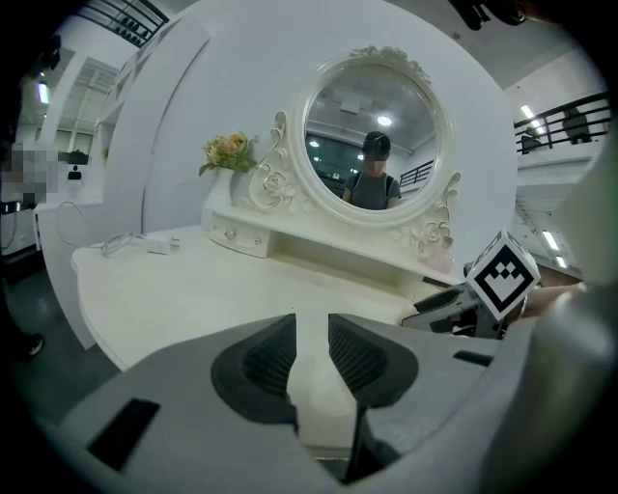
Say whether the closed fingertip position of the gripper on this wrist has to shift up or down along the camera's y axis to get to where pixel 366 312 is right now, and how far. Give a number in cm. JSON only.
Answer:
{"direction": "down", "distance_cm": 6.9}

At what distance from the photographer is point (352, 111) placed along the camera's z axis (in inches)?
97.97

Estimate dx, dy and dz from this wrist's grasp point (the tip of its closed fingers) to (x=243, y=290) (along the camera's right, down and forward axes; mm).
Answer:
(-110, 17, 97)

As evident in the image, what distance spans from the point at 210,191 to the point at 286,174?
0.245 metres

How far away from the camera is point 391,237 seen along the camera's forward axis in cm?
40.2

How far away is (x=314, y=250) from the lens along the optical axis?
1.364 ft

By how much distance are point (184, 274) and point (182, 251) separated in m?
0.092

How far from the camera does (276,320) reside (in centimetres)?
9.7

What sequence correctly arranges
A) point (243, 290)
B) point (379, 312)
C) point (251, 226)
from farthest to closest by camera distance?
1. point (251, 226)
2. point (379, 312)
3. point (243, 290)

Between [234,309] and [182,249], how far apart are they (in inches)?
8.09

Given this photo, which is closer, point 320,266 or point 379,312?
point 379,312

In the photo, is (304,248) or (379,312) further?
(304,248)

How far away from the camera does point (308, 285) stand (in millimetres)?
285

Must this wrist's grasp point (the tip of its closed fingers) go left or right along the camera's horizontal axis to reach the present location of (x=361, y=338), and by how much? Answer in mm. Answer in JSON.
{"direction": "right", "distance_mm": 19}

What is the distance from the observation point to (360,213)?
385 millimetres

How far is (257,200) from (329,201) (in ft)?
0.706

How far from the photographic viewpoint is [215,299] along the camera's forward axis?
169 millimetres

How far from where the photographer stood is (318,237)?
1.019ft

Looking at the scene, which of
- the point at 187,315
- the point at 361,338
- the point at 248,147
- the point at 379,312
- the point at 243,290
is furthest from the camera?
the point at 248,147

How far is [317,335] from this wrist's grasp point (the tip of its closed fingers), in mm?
83

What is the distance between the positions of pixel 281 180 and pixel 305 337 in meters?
0.385

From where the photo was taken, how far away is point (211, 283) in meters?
0.196

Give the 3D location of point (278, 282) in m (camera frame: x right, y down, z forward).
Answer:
(-0.060, 0.070, 0.265)

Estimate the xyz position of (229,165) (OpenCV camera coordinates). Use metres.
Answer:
(-0.242, -0.238, 0.371)

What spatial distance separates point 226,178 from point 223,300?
388 millimetres

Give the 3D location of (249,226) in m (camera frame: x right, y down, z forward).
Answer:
(-0.138, -0.043, 0.315)
